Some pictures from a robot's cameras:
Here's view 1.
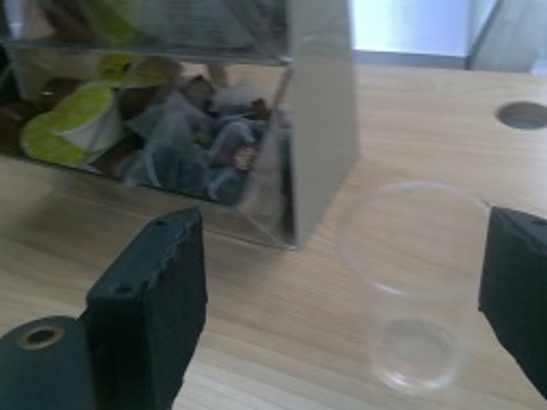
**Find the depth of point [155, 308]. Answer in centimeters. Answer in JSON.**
{"result_cm": 7.4}

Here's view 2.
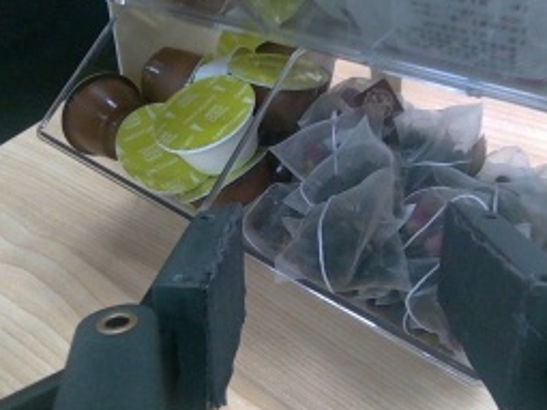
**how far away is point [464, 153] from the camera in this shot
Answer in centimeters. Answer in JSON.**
{"result_cm": 20.5}

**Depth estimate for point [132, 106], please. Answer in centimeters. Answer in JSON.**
{"result_cm": 27.2}

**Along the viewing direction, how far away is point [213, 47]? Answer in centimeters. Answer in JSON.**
{"result_cm": 28.4}

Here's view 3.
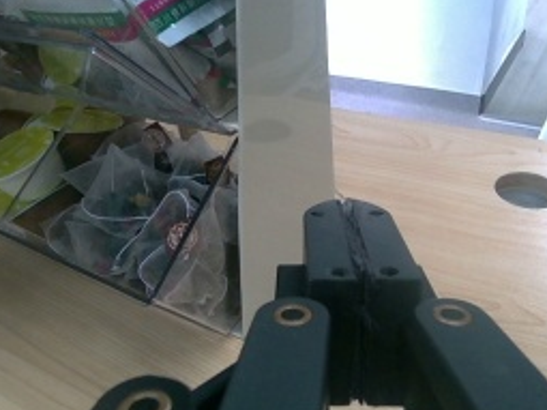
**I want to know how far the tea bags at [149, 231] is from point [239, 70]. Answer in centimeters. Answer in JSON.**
{"result_cm": 10.4}

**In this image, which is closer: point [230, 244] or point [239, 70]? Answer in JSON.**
{"result": "point [239, 70]"}

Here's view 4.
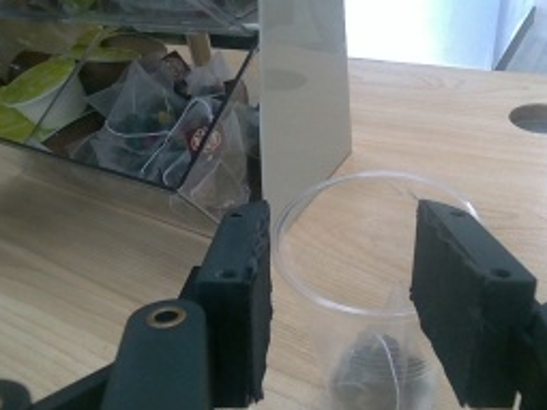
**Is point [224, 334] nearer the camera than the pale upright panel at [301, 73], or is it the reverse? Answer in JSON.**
{"result": "point [224, 334]"}

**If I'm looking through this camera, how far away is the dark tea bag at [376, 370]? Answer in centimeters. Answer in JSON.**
{"result_cm": 15.5}

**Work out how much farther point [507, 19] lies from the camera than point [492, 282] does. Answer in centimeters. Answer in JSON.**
{"result_cm": 164.1}

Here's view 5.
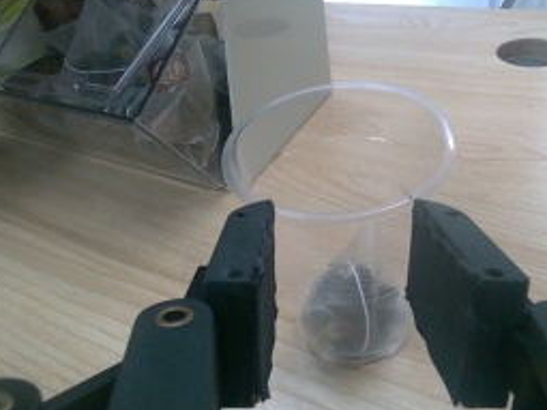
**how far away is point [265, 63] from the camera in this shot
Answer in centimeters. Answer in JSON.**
{"result_cm": 26.9}

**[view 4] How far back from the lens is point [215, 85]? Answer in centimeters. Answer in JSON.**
{"result_cm": 30.5}

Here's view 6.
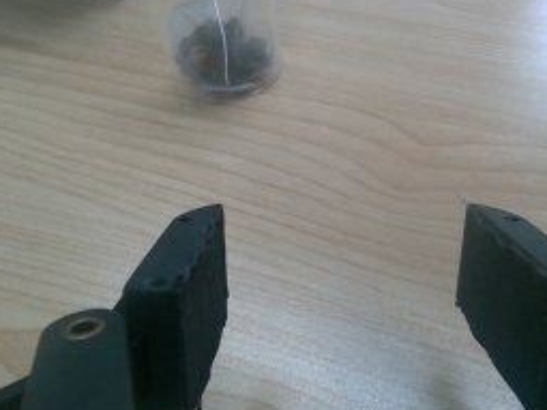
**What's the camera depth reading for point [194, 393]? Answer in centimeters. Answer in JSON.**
{"result_cm": 7.5}

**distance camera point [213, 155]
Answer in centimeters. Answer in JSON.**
{"result_cm": 18.8}

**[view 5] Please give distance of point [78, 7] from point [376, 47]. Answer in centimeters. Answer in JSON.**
{"result_cm": 23.1}

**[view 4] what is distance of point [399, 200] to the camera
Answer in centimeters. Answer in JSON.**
{"result_cm": 18.5}

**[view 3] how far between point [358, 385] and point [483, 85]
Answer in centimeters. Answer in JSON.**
{"result_cm": 184.5}

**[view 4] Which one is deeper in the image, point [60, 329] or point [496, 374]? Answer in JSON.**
{"result": "point [60, 329]"}

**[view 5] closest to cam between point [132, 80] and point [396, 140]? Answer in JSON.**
{"result": "point [396, 140]"}

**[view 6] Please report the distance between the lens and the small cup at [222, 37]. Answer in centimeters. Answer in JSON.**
{"result_cm": 18.6}

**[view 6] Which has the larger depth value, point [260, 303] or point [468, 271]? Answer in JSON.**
{"result": "point [260, 303]"}

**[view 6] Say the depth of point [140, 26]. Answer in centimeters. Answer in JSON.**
{"result_cm": 26.6}

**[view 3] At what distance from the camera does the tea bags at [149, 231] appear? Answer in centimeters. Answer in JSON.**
{"result_cm": 26.4}

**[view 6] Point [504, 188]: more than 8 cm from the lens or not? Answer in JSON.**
{"result": true}

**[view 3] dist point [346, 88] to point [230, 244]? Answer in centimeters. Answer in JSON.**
{"result_cm": 175.5}

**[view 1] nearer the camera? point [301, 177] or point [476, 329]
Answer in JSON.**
{"result": "point [476, 329]"}

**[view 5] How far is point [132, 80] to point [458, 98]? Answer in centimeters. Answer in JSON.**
{"result_cm": 21.4}

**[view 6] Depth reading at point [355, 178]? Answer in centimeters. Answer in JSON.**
{"result_cm": 16.9}

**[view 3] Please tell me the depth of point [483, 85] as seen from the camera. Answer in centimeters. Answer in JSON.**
{"result_cm": 169.1}

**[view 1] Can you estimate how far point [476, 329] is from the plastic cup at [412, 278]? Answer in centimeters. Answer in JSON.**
{"result_cm": 4.6}

